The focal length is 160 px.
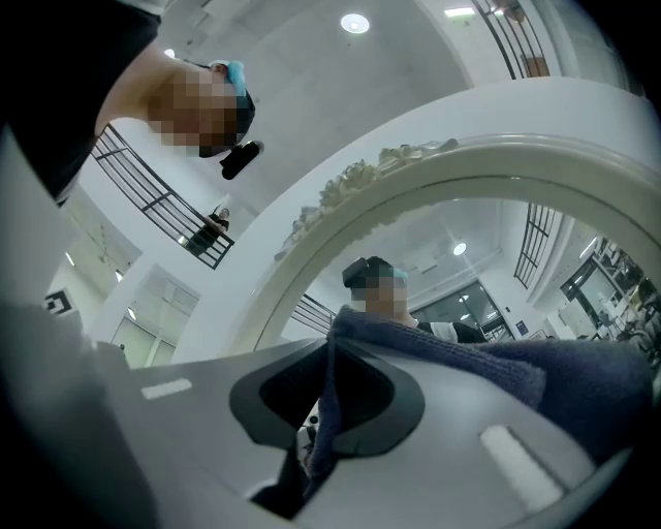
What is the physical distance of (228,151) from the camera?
20.7 centimetres

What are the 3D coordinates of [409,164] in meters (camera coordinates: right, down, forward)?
(0.096, -0.121, 0.166)

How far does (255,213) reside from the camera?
3443mm

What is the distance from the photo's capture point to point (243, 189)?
9.935 feet

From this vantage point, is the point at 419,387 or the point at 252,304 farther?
the point at 252,304

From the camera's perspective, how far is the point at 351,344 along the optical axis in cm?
9.8

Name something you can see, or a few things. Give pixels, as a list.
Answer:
- cloth (495,372)

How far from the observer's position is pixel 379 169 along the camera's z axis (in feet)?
0.63

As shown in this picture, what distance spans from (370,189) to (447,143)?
0.11 m

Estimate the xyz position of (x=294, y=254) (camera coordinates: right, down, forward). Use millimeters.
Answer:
(-57, -11, 232)

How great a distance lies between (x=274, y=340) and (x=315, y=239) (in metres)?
0.17

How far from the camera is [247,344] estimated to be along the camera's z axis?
187 mm

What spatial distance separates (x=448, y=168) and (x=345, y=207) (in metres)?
0.14

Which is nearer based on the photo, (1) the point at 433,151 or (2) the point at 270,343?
(1) the point at 433,151

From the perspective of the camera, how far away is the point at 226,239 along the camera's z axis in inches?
104.06

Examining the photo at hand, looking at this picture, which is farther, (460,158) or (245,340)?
(245,340)

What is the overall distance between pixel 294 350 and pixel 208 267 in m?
2.67

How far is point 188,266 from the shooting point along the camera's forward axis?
1.75m
